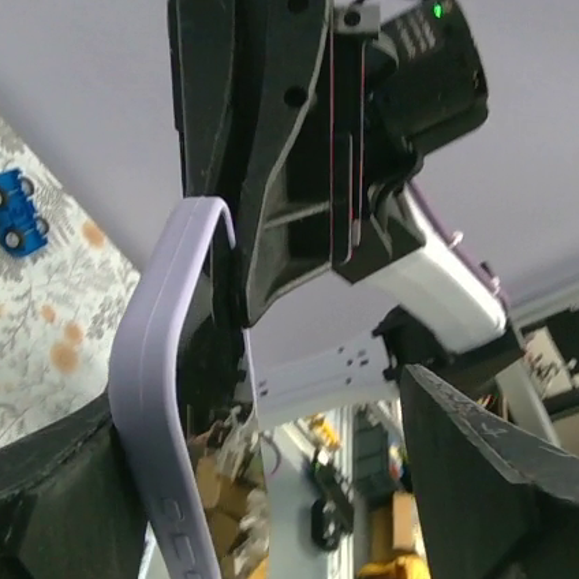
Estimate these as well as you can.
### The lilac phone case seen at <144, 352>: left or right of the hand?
Left

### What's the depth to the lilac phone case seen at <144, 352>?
~10 centimeters

